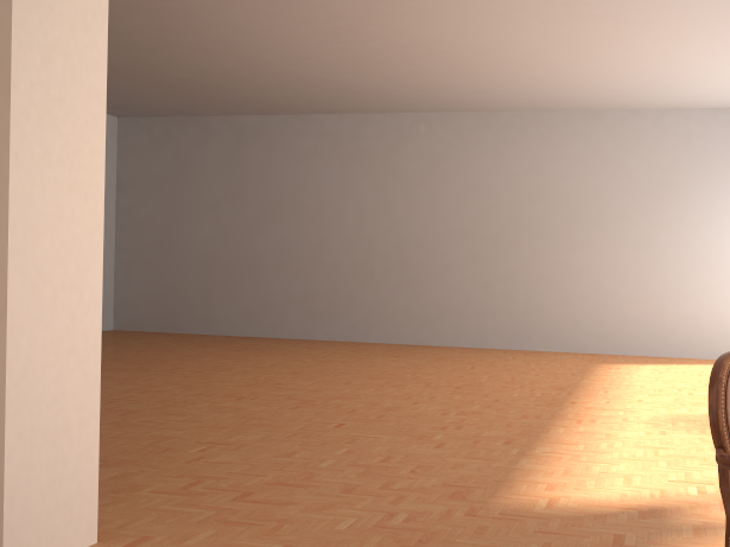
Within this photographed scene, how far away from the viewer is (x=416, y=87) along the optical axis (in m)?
15.9

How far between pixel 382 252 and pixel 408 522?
538 inches

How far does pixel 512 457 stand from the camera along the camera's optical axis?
676cm

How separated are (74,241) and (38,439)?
77 cm

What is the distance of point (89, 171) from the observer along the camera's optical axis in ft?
13.6

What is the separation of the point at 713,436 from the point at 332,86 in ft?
43.1

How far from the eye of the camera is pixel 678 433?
8.14m

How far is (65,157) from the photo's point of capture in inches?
157

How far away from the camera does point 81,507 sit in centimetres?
414

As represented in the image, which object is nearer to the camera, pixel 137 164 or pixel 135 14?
pixel 135 14

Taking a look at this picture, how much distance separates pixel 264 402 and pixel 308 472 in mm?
3287

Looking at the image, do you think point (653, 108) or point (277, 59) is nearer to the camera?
point (277, 59)

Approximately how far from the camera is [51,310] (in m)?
3.91

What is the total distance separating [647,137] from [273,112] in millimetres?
6359

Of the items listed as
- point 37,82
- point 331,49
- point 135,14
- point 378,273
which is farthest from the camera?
point 378,273

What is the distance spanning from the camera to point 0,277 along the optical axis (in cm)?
364

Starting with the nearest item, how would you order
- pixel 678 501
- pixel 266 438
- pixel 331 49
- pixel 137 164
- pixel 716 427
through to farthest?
pixel 716 427, pixel 678 501, pixel 266 438, pixel 331 49, pixel 137 164

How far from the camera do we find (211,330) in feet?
63.2

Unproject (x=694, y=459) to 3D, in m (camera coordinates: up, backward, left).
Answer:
(-1.23, -6.92, -2.17)

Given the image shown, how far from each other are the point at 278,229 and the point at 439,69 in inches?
215

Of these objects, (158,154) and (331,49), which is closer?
(331,49)

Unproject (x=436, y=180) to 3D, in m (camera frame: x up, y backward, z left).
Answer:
(1.58, -18.17, -1.22)

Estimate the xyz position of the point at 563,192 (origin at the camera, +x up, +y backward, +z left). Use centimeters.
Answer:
(133, -1760, -328)
